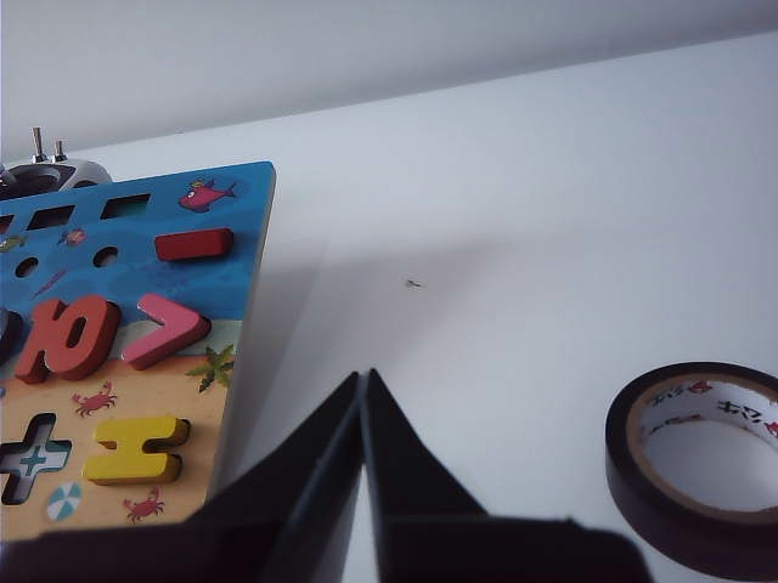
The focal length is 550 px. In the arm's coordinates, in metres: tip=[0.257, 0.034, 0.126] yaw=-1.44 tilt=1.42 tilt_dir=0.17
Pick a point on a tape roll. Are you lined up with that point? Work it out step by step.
Tape roll: at (699, 467)
Going straight down, the gripper lands at: (410, 546)
Error right in the picture ≈ 0.093 m
Error up in the picture ≈ 0.014 m
Picture right, in the arm's axes = (cos(yaw), sin(yaw)) = (cos(-1.44), sin(-1.44)) = (0.130, -0.991)
Picture up, in the arm's axes = (-sin(yaw), cos(yaw)) = (0.991, 0.130)
Move = error right × picture right + error up × picture up = 0.093 × (0.130, -0.991) + 0.014 × (0.991, 0.130) = (0.026, -0.090) m
Target = tip + move = (0.257, 0.034) + (0.026, -0.090) = (0.283, -0.056) m
Length of the move = √(0.026² + (-0.090)²) = 0.094 m
Lined up (within 0.02 m)? 0.094 ≥ 0.02, so no
